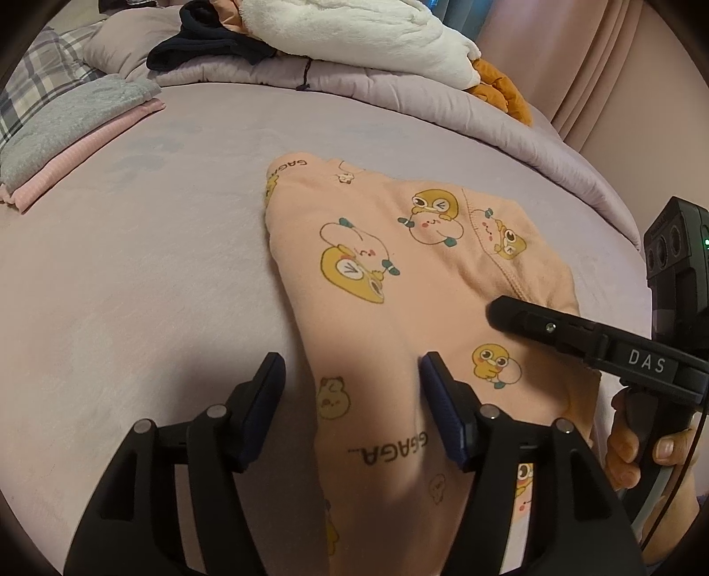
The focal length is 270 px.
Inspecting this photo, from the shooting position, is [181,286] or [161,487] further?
[181,286]

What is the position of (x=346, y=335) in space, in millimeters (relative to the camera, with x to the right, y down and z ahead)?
(-3, 15, 97)

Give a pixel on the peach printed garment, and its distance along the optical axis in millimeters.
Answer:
[399, 265], 139 millimeters

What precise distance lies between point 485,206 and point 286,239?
0.138 meters

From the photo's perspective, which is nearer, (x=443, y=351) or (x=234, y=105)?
(x=443, y=351)

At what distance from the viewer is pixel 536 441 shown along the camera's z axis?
2.41 inches

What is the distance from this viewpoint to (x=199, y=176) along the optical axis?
7.12 inches

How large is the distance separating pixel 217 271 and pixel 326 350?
0.277 feet

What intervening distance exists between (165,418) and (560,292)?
0.218 m

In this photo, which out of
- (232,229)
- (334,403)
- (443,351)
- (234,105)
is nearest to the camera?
(334,403)

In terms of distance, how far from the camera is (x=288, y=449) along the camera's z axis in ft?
0.318

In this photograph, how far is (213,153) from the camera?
204mm

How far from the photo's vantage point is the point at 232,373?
0.109 meters

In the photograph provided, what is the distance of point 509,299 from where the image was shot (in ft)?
0.451

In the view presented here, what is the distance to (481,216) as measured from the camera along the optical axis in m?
0.168

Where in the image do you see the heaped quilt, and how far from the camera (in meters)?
(399, 84), 0.373 meters

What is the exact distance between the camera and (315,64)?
13.89 inches

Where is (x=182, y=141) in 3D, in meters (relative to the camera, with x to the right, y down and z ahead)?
(-0.177, -0.153, 0.209)

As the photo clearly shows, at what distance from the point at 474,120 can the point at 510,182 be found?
0.513 feet
